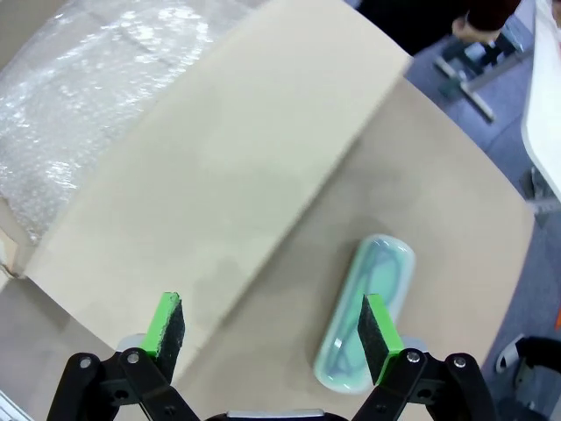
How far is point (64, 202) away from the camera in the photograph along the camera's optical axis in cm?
25.5

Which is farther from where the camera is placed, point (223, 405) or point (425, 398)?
point (223, 405)

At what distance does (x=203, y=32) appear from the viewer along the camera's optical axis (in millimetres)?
293

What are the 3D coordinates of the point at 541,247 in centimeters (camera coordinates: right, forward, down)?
(151.1, 139.7, 18.0)

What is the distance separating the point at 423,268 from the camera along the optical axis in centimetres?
32.8

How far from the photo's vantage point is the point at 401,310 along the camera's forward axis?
12.57 inches

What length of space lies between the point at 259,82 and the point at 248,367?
0.253 meters

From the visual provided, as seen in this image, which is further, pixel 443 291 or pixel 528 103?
pixel 528 103

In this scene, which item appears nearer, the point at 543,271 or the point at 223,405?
the point at 223,405

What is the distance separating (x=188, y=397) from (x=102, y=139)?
267 mm

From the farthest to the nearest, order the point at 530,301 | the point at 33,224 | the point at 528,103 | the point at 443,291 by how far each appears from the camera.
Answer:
the point at 530,301 → the point at 528,103 → the point at 443,291 → the point at 33,224

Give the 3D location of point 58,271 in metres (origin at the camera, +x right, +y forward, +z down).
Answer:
(-0.148, 0.173, 0.036)

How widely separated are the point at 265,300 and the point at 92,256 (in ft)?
0.539

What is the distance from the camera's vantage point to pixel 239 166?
0.204 meters

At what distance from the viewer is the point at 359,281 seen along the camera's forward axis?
0.953 feet

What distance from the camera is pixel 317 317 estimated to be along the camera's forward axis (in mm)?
301

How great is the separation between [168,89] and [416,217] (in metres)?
0.279

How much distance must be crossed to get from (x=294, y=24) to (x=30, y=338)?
0.393 metres

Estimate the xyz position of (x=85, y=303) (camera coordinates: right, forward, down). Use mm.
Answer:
(-128, 176, 57)

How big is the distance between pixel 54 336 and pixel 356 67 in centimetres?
37.7

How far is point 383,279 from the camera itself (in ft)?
0.956

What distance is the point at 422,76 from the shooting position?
1.389 m

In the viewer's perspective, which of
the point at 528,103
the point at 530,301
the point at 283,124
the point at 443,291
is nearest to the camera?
the point at 283,124
